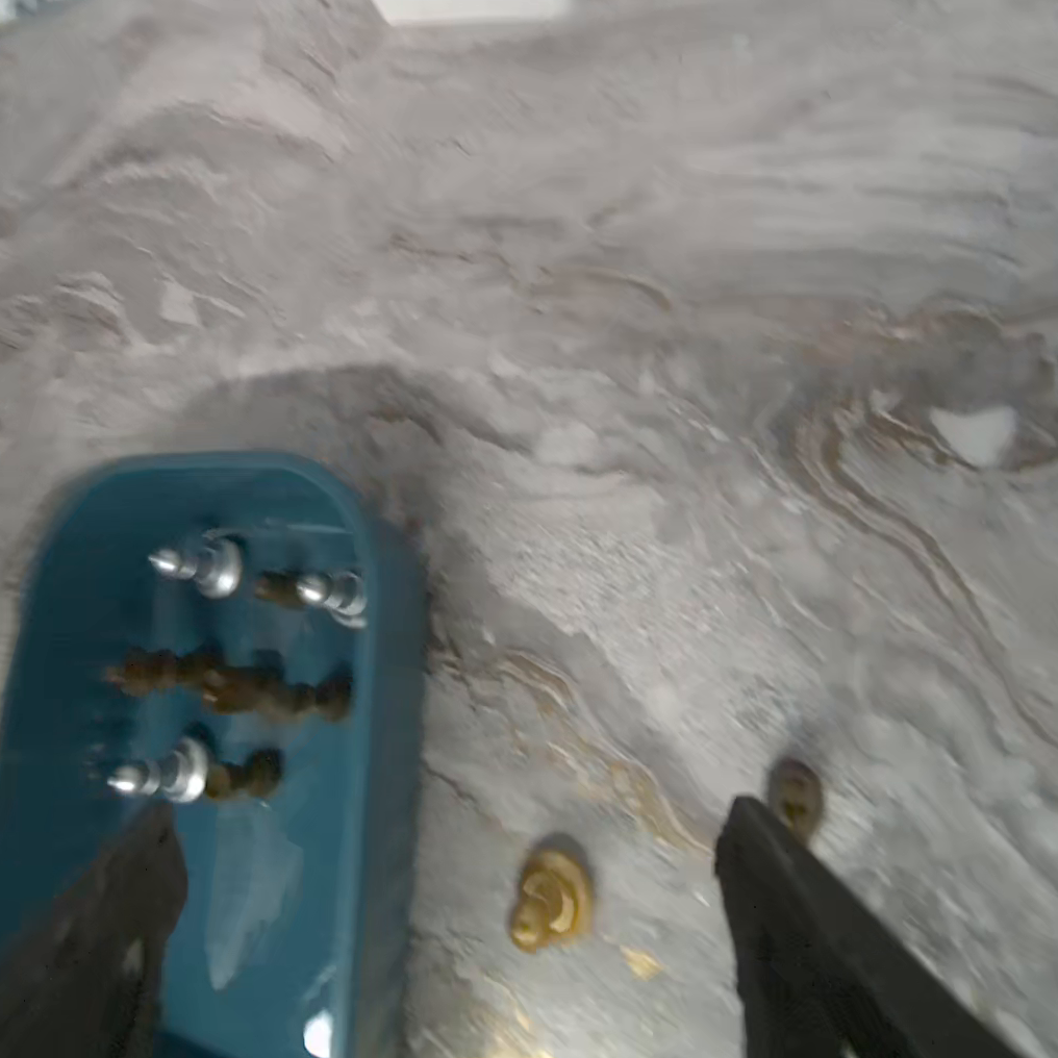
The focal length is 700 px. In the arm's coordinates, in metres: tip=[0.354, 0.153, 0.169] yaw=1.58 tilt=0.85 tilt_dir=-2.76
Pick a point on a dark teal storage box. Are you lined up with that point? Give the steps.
Dark teal storage box: at (281, 949)
Where the gripper would land if it went straight down: (642, 749)
Error right in the image ≈ -0.140 m
Error up in the image ≈ -0.073 m
Image right, in the arm's axes = (cos(yaw), sin(yaw)) = (cos(1.58), sin(1.58)) = (-0.009, 1.000)
Image up, in the arm's axes = (-sin(yaw), cos(yaw)) = (-1.000, -0.009)
Move = error right × image right + error up × image up = -0.140 × (-0.009, 1.000) + (-0.073) × (-1.000, -0.009) = (0.074, -0.139) m
New position = tip + move = (0.354, 0.153) + (0.074, -0.139) = (0.428, 0.014) m
Distance to move = √(0.074² + (-0.139)²) = 0.157 m
Lined up (within 0.02 m)? 0.157 ≥ 0.02, so no
